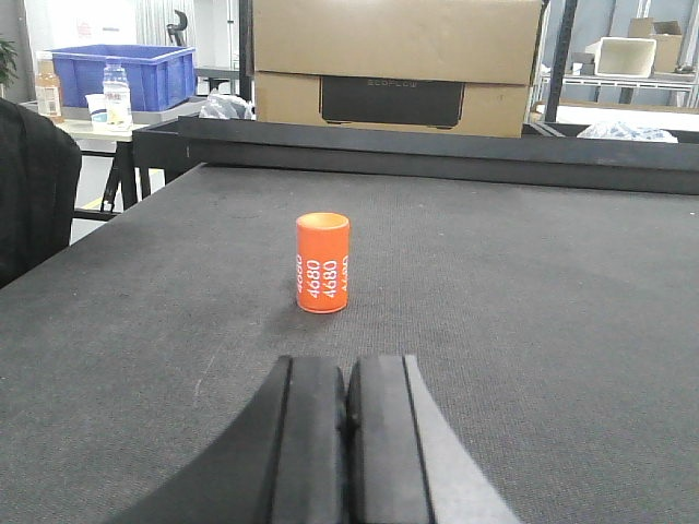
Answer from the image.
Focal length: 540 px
[request] will need to grip the cylindrical capacitor at x=323, y=262, how wide is it
[reply] 4.3 centimetres.
[request] What would a ruler say the cylindrical capacitor at x=323, y=262 is, lengthwise?
[reply] 8.7 centimetres.
[request] Farther one, the blue crate at x=164, y=80 or the worktop at x=524, y=326?
[reply] The blue crate.
[request] Range to the cylindrical capacitor at x=323, y=262?
[reply] 44.4 centimetres.
